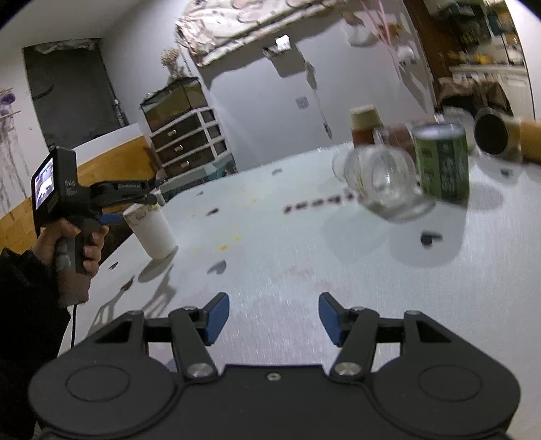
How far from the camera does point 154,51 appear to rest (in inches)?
41.22

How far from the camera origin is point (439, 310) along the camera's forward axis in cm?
14.7

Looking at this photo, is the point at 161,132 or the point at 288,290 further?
the point at 161,132

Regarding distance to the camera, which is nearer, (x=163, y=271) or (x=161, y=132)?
(x=163, y=271)

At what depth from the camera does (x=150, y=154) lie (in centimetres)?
141.5

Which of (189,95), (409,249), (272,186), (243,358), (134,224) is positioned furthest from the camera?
(189,95)

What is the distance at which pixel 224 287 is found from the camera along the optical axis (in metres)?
0.271

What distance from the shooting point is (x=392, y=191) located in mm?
274

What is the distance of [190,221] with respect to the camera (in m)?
0.514

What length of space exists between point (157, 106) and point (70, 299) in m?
1.201

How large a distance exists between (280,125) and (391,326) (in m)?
1.250

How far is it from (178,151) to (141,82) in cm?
61.4

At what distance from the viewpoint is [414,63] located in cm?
82.1

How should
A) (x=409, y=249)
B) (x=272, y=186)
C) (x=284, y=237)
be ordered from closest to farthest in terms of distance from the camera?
(x=409, y=249) → (x=284, y=237) → (x=272, y=186)

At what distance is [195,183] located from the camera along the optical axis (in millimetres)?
1134

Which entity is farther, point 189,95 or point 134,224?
point 189,95

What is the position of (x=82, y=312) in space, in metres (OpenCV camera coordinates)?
(-0.350, 0.140, 0.340)

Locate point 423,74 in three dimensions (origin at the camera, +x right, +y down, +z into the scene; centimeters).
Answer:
(69.1, -74.8, 84.9)

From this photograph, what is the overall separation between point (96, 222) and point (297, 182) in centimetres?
35.6

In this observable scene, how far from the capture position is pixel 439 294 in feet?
0.519

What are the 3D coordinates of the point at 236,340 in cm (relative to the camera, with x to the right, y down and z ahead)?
(-3.3, 8.8, 19.7)

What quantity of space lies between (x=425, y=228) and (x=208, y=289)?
0.810 ft

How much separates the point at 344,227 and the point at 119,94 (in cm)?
171.3
